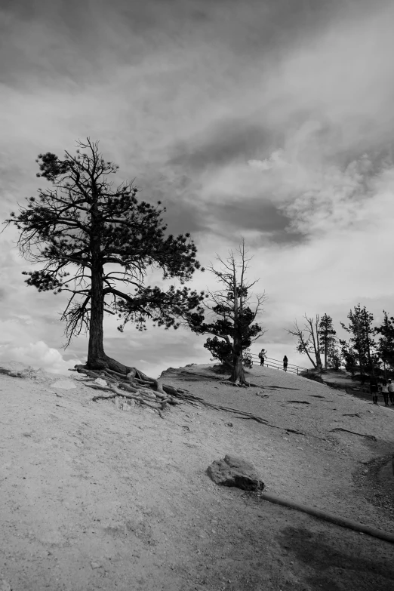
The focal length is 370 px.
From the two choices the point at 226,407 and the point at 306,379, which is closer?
the point at 226,407

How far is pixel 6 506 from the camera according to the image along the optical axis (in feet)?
18.3

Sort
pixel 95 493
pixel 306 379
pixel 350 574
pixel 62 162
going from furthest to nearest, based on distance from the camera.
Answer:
pixel 306 379
pixel 62 162
pixel 95 493
pixel 350 574

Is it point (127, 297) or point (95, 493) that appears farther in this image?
point (127, 297)

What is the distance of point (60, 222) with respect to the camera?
58.2 feet

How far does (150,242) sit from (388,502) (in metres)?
12.9

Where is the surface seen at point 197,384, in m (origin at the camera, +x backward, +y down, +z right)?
(-25.42, 6.18, 0.03)

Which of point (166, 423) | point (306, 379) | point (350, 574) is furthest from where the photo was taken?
point (306, 379)

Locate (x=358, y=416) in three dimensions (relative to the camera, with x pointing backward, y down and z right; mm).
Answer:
(-18969, 6256, 8347)

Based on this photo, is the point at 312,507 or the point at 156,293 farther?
the point at 156,293

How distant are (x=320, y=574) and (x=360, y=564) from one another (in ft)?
2.54

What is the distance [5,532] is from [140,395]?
9277mm

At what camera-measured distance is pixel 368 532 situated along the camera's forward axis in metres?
6.76

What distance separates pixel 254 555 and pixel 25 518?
359 cm

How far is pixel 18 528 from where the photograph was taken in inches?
204

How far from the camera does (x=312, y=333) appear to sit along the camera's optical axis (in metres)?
47.6

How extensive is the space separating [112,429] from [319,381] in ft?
112

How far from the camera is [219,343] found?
94.2ft

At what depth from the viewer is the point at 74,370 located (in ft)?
53.5

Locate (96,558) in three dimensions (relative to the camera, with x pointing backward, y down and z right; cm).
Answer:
(-505, 363, -138)

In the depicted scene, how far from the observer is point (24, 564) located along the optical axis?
464 centimetres

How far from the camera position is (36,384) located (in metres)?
11.9

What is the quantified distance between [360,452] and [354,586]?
9.74m
